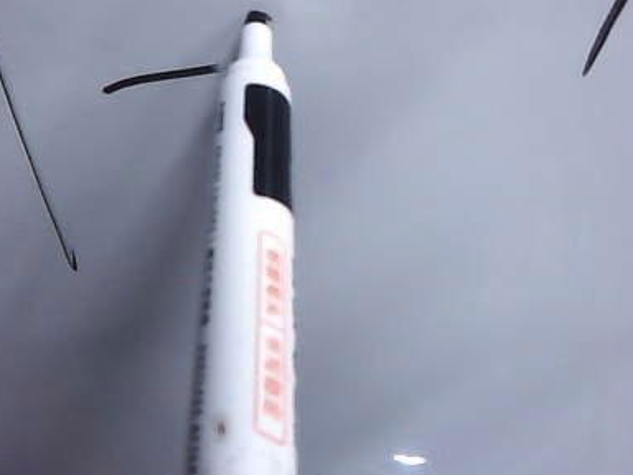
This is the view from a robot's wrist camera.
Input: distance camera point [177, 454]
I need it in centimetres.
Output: 29.5 centimetres
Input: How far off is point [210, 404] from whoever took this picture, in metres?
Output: 0.101 metres
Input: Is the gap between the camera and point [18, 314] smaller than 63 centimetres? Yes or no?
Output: Yes
